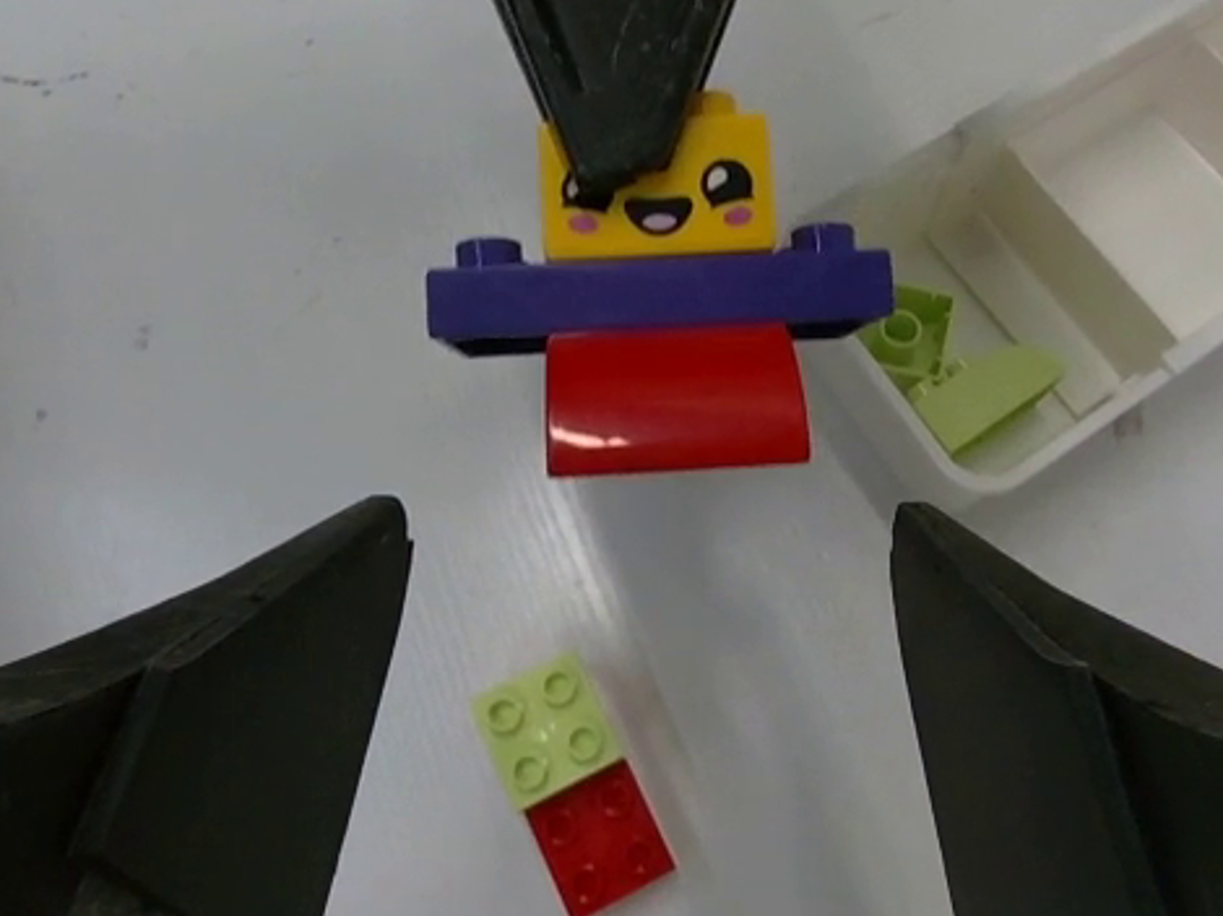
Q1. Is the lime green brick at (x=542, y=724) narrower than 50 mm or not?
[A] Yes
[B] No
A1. A

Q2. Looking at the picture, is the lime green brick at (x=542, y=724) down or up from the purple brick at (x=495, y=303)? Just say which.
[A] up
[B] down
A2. B

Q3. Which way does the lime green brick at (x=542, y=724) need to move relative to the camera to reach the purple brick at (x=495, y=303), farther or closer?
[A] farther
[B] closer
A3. B

